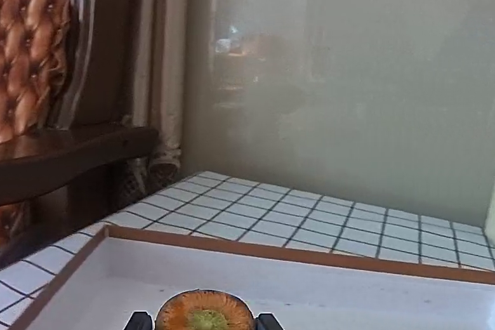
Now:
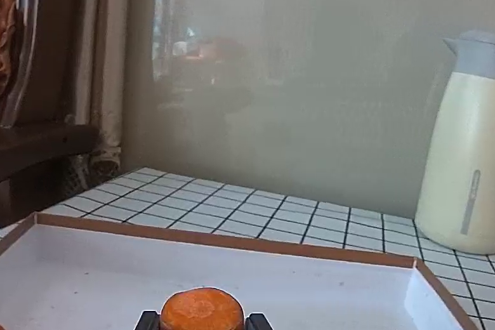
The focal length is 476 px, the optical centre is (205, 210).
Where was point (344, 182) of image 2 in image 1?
[412, 188]
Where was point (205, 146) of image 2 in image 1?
[269, 149]
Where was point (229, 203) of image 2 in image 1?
[298, 210]
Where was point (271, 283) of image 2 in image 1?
[358, 301]
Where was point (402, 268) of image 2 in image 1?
[487, 285]
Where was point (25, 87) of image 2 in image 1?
[83, 87]
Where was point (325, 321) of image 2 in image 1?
out of view
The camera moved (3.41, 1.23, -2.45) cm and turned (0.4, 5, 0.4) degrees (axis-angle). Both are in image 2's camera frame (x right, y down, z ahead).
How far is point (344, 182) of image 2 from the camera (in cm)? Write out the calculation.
Same point in image 1: (412, 188)
Lens distortion: too large to triangulate
Depth by eye ≈ 68.8 cm
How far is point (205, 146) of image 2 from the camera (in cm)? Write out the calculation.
Same point in image 1: (269, 149)
Lens distortion: small
Without the rotation = (269, 149) rotated by (-0.4, -5, -0.4) degrees = (227, 153)
Shift in x = 227 − 205 = 22 px
Pixels from centre = 227 − 205 = 22 px
Depth = (focal length × move right − pixels from centre × move ahead) ÷ shift = (476 × 3.41 − 22 × (-2.45)) ÷ 22 = (1623.16 − (-53.9)) ÷ 22 = 1677.06 ÷ 22 = 76.2 cm
